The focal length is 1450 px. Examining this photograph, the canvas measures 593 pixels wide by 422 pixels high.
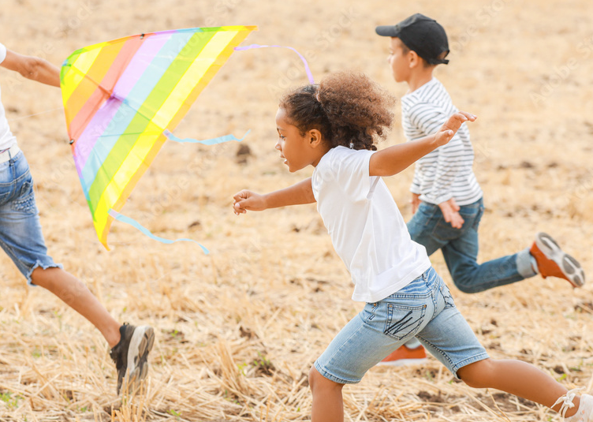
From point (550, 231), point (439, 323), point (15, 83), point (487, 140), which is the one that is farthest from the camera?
point (15, 83)

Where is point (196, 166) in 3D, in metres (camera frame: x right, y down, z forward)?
(-1.02, -0.45, 14.84)

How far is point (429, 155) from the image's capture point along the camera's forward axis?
7538 mm

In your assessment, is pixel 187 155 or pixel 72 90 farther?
pixel 187 155

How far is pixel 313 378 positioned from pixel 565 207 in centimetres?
792

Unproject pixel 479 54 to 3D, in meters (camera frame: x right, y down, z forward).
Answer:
(2.96, -2.53, 23.61)

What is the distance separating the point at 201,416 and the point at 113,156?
4.46 ft

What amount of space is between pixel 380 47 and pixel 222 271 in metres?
13.8

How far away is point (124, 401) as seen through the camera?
6.61 metres

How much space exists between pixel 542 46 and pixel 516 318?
15.8 metres

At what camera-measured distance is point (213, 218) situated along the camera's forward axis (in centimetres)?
1231

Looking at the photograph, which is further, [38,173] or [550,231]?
[38,173]

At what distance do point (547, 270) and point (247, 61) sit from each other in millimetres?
14820

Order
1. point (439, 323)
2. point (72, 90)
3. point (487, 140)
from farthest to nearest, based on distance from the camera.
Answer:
point (487, 140) → point (72, 90) → point (439, 323)

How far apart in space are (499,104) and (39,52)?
23.2 ft

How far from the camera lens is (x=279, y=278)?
32.3 feet

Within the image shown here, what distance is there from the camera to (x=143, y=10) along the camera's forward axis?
85.9 ft

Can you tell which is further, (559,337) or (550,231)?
(550,231)

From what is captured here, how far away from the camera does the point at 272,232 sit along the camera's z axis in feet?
38.9

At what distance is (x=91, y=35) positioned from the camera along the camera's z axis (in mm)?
23953

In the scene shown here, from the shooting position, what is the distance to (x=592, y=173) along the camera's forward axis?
14.5m

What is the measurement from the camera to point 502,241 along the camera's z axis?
433 inches

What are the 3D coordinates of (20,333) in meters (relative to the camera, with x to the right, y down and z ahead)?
(-1.57, 0.70, 8.26)
